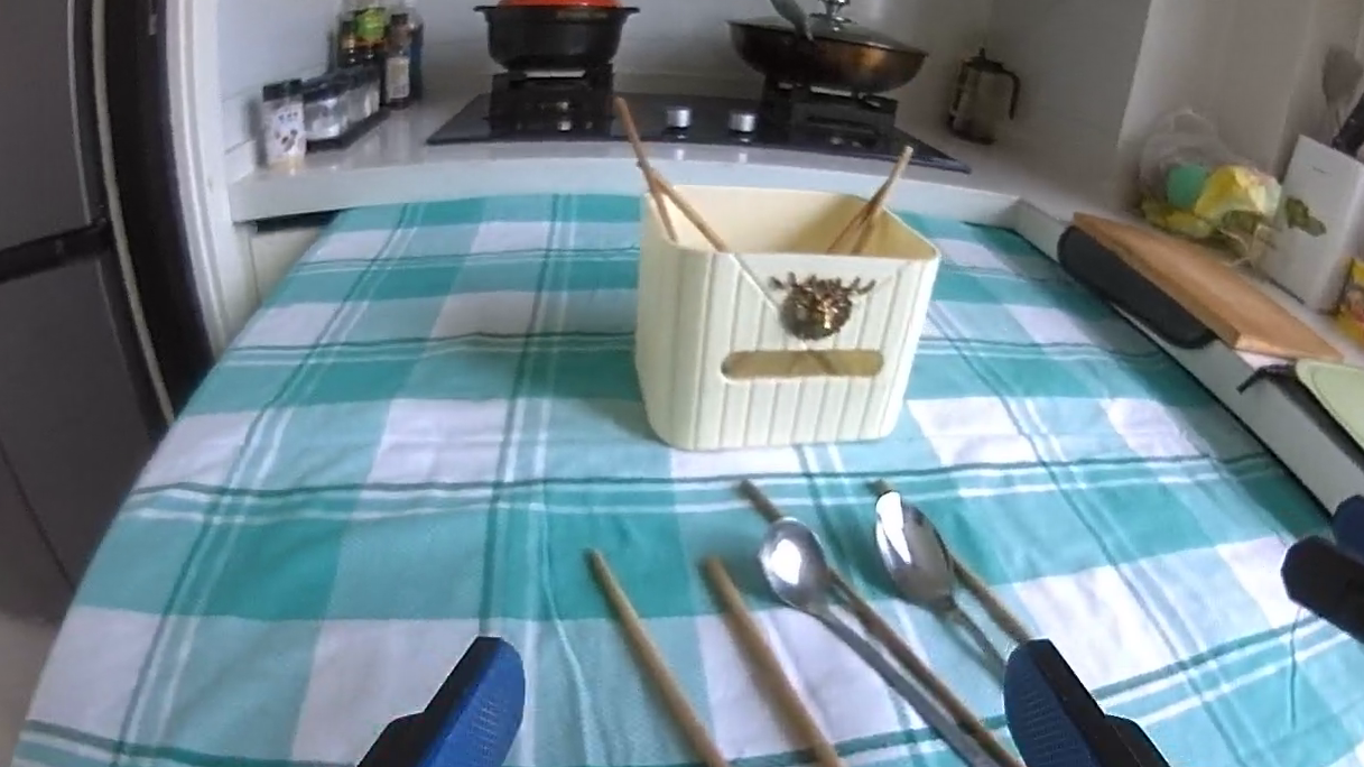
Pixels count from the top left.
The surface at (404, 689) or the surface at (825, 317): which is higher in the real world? surface at (825, 317)
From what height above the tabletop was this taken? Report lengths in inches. 9.8
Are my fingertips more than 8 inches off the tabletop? nope
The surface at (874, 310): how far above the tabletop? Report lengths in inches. 3.7
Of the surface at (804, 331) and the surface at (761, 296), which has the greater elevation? surface at (761, 296)
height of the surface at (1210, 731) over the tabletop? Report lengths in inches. 0.0
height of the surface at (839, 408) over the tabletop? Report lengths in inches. 1.0
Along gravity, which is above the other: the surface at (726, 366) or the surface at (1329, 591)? surface at (1329, 591)
